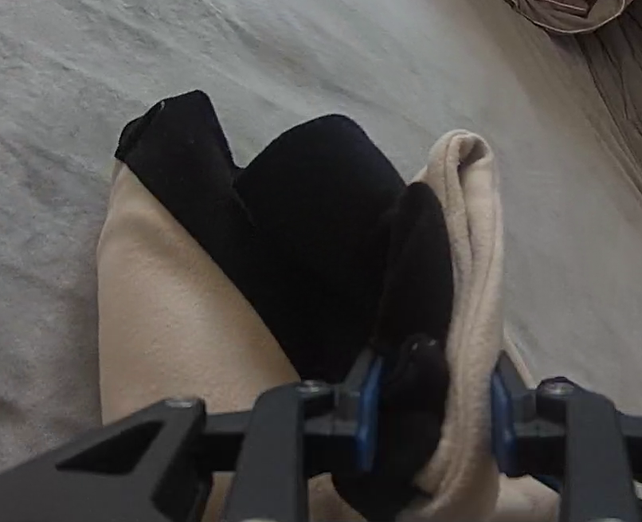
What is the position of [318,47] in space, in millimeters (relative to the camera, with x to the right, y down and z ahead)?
(-6, -163, 441)

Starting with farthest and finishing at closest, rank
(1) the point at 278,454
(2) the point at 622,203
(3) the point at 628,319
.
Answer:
(2) the point at 622,203 → (3) the point at 628,319 → (1) the point at 278,454

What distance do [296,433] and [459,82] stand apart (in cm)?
53.8

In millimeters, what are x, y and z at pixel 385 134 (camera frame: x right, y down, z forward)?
(46, -93, 433)

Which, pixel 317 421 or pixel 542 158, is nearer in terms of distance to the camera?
pixel 317 421

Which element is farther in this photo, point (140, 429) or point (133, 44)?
point (133, 44)

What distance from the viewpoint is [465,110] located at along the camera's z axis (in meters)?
0.542

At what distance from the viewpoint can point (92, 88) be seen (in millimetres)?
285

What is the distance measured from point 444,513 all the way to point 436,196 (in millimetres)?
88

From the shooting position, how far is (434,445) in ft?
0.448

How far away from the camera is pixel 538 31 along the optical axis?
2.965 ft

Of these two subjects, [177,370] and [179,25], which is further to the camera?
[179,25]

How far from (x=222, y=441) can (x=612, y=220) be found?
64.6 cm

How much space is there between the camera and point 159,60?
1.078 ft

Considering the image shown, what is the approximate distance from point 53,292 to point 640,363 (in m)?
0.502

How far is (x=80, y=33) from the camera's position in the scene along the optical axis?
0.979ft

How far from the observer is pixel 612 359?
0.476 m

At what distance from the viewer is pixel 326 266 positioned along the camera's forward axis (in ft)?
0.563

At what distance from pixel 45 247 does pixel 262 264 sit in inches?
4.39

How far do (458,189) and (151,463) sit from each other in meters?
0.118

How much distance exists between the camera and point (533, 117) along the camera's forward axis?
0.645m

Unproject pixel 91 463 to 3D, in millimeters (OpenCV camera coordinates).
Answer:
(-38, 32, 87)

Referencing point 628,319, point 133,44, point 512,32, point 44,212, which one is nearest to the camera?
point 44,212
